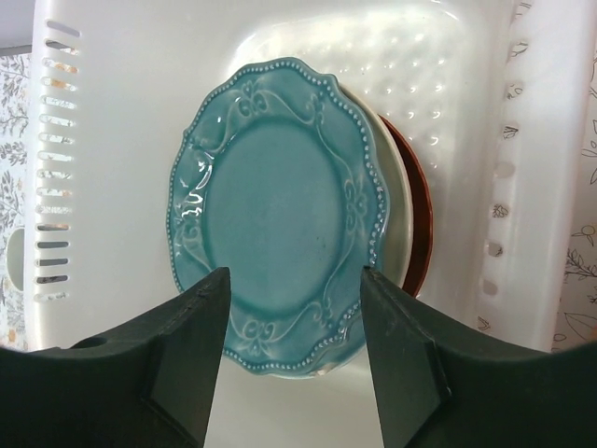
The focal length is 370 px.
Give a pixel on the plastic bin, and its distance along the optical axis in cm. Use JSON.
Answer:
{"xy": [140, 112], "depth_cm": 28.4}

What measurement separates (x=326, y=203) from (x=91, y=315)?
18.9cm

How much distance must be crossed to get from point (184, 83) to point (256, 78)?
0.10 metres

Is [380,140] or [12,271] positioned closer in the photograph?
[380,140]

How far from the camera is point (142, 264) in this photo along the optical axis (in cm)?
29.4

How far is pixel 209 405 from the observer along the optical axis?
0.11 meters

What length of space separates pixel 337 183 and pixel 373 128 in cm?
3.9

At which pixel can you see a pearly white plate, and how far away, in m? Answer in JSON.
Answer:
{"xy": [396, 187], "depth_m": 0.182}

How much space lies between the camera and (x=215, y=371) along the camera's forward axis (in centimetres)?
11.9

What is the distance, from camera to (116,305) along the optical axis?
0.28 meters

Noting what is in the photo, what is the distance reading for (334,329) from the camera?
20.4 cm

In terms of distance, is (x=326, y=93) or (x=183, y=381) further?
(x=326, y=93)

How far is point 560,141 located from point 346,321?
0.13 m

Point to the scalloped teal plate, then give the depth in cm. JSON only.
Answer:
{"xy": [280, 215], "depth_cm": 24.8}

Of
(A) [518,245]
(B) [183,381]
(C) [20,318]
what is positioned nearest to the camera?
(B) [183,381]

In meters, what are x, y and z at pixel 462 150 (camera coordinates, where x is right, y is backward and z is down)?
(0.109, -0.244, -0.052)

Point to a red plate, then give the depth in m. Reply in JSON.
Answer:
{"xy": [422, 219], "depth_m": 0.204}

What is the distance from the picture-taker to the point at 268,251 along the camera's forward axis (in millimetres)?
256

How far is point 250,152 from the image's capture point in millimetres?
264

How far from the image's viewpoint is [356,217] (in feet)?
0.65

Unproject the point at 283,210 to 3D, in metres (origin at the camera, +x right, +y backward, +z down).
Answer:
(-0.011, -0.246, -0.012)
